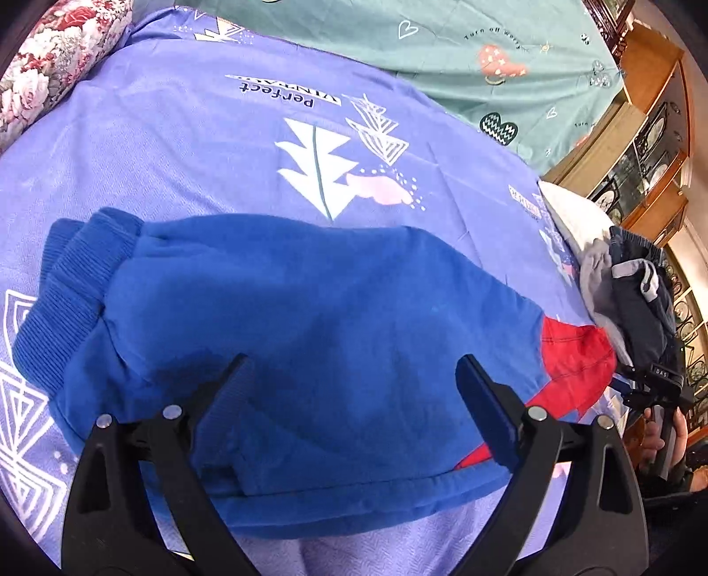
Prompt: Find the purple printed bed sheet. Give the pixel, then the depth in cm. Not visible? Then just say "n/a".
Response: 186,146, 19 centimetres

Prompt: Give the depth of the red cloth relative to the camera. [cm]
Not visible? Then just say "n/a".
Response: Approx. 28 centimetres.

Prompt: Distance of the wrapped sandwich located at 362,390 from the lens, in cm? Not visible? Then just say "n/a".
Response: n/a

Prompt: Tell me how far it is between point 495,230 and point 366,261. [cm]
Response: Approx. 30 centimetres.

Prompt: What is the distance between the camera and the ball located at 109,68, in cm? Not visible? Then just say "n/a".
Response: n/a

Prompt: Estimate how far from the lens point 424,129 is. [cm]
Response: Approx. 43 centimetres.

